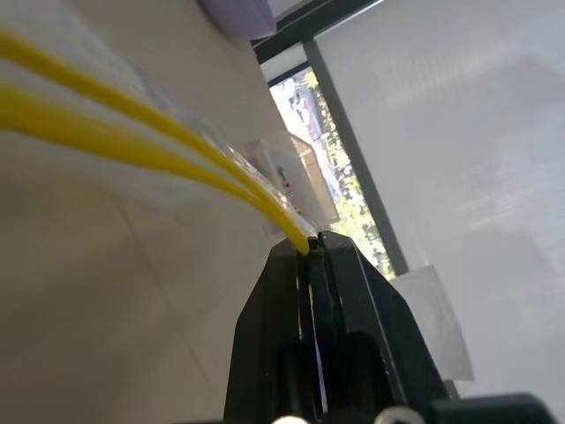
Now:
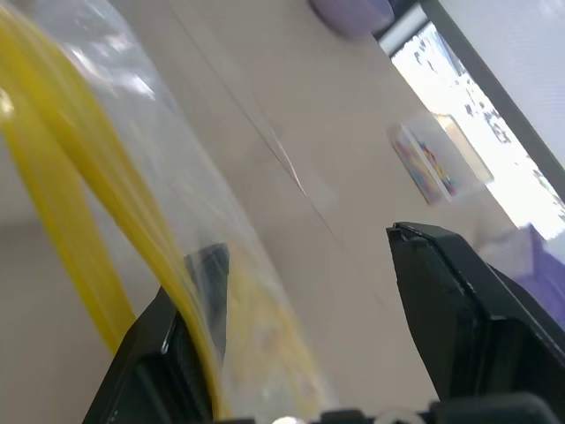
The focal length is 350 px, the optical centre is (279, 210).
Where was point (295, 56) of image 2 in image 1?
[154, 15]
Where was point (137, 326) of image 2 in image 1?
on the gripper
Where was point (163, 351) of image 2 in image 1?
on the gripper
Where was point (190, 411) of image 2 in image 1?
on the gripper
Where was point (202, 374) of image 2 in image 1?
on the gripper
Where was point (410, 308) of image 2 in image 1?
on the gripper
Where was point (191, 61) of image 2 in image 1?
out of view
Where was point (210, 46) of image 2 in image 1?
out of view
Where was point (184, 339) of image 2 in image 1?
on the gripper
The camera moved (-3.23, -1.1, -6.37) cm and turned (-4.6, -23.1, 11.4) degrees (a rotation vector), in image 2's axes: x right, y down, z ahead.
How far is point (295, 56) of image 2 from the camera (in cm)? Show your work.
Same point in image 1: (154, 15)
Lens distortion: small
With the camera's turn undone = (154, 15) rotated by (4.6, 23.1, -11.4) degrees = (260, 8)
Disparity in y = 8 - 56 = -48 px
Pixels from centre = 8 - 210 = -202 px
Depth = (focal length * move down - pixels from centre * move ahead) / disparity = (350 * (-1.1) - (-202) * (-6.37)) / (-48) = (-385 - 1286.74) / (-48) = -1671.74 / (-48) = 34.8 cm
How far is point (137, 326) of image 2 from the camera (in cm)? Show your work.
Same point in image 1: it moves with the camera, so can't triangulate
Estimated depth ~ 6.6 cm
